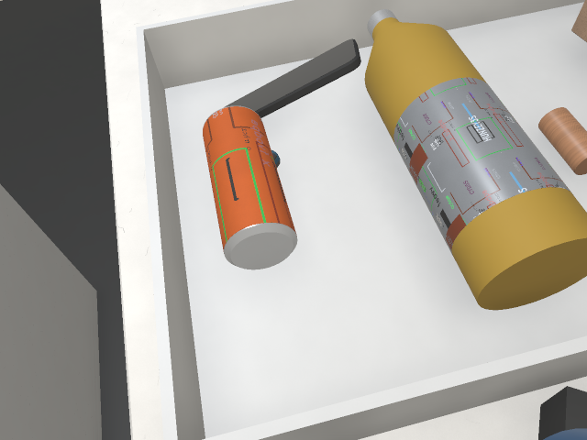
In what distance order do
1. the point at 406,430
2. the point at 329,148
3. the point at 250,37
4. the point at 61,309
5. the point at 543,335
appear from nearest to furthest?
1. the point at 406,430
2. the point at 543,335
3. the point at 329,148
4. the point at 250,37
5. the point at 61,309

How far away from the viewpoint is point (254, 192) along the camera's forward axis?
1.073 feet

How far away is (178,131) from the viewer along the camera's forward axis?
0.48 meters

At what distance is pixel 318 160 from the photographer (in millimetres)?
439

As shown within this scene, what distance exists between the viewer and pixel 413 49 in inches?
15.33

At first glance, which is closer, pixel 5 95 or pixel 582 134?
pixel 582 134

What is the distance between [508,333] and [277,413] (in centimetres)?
17.2

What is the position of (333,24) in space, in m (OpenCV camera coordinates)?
(0.043, -0.211, 0.503)

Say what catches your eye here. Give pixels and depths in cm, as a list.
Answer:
- can [247,190]: 32.8 cm
- bottle [475,168]: 31.5 cm
- cylinder [566,137]: 40.4 cm
- phone [303,80]: 40.8 cm

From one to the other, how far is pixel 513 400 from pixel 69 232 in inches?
58.26

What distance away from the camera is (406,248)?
1.236 feet

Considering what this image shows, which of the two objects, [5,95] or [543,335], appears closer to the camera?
[543,335]

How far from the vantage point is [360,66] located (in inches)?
20.34

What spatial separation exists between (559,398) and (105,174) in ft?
5.29

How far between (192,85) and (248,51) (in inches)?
2.85

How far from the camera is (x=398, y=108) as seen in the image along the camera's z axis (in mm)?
382

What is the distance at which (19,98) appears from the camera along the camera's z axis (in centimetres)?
192.6

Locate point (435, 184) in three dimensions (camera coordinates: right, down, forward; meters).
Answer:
(0.103, -0.026, 0.339)
